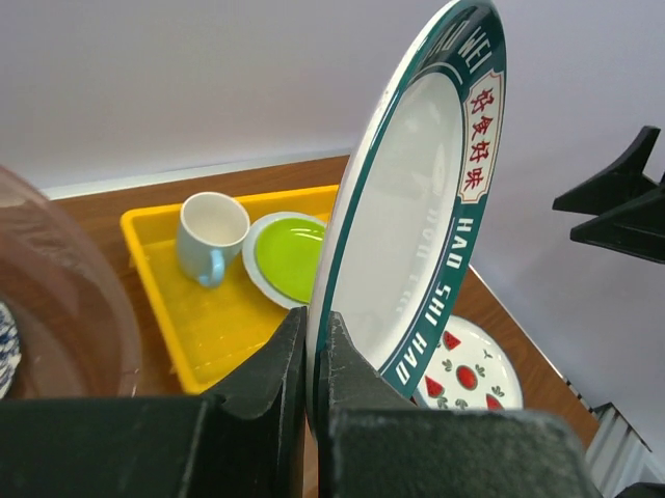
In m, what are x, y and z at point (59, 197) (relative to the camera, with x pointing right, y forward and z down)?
(-0.368, 0.528, -0.072)

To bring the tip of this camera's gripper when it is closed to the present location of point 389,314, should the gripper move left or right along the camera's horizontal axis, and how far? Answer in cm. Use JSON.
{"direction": "right", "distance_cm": 3.7}

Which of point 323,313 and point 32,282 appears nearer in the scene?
point 323,313

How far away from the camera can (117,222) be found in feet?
1.78

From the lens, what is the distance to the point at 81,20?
0.41 m

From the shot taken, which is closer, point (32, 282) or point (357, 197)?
point (357, 197)

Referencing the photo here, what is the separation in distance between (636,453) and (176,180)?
916 mm

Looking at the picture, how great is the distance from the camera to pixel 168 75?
1.683 feet

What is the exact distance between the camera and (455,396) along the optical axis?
0.59 m

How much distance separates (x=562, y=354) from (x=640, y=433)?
0.18 meters

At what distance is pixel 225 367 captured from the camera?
0.49 m

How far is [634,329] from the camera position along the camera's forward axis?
699mm

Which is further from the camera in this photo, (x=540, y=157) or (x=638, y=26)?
(x=540, y=157)

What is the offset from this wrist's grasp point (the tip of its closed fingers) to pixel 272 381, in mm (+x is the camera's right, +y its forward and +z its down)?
(-6, -64, 2)

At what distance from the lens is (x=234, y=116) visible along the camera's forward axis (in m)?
0.64

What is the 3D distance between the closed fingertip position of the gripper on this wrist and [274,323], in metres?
0.42

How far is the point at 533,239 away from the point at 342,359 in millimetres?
785

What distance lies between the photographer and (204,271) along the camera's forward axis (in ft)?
1.64

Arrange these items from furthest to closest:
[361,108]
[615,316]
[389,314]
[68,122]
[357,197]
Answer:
[361,108] > [615,316] > [68,122] > [389,314] > [357,197]

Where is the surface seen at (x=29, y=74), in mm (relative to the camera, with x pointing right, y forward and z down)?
(-323, 418, -186)

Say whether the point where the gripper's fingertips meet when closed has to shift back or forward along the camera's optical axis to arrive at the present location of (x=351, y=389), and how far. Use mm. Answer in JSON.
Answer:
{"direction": "back", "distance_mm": 70}

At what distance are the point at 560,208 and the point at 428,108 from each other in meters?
0.36

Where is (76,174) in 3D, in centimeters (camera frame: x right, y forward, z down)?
(-35.9, 54.7, -10.6)

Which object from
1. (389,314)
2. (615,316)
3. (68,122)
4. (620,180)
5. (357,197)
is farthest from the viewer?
(615,316)

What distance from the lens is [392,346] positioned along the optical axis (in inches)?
9.39

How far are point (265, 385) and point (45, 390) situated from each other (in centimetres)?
43.6

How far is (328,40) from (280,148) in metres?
0.22
